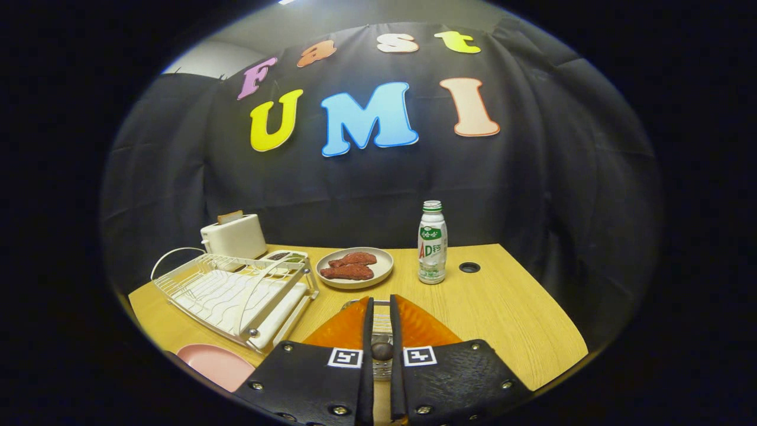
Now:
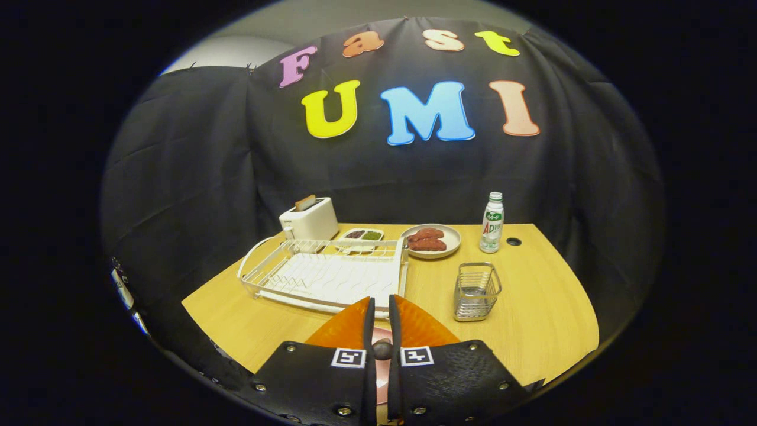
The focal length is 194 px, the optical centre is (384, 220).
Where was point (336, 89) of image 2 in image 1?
[281, 99]
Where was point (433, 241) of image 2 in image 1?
[358, 268]
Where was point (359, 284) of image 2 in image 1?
[251, 310]
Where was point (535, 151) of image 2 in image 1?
[495, 154]
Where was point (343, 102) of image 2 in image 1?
[284, 113]
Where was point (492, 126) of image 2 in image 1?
[442, 127]
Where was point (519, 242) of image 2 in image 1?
[477, 268]
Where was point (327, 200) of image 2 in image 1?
[253, 216]
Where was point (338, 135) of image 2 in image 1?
[275, 148]
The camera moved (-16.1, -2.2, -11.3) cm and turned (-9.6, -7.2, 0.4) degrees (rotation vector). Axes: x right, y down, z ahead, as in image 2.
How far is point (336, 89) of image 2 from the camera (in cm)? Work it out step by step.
Match in image 1: (281, 99)
Lens distortion: too large to triangulate
Estimated depth ≈ 64.3 cm
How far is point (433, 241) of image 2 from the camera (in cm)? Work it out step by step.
Match in image 1: (358, 268)
Lens distortion: too large to triangulate
Estimated depth ≈ 57.7 cm
